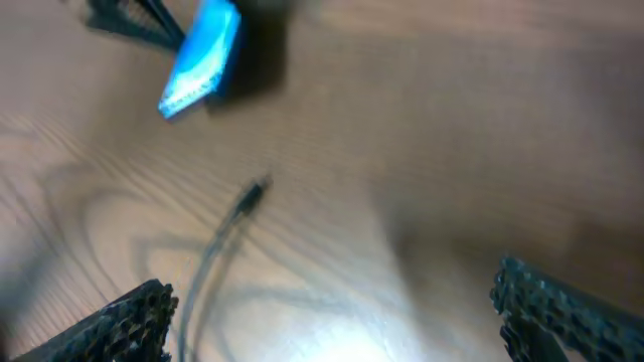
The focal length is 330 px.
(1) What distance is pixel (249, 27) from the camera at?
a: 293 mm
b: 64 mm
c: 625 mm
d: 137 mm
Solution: a
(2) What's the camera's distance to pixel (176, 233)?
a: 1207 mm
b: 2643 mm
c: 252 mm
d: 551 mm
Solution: c
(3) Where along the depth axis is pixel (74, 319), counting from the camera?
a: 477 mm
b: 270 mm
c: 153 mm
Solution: b
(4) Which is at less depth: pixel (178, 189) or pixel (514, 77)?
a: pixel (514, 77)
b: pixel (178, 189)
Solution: a
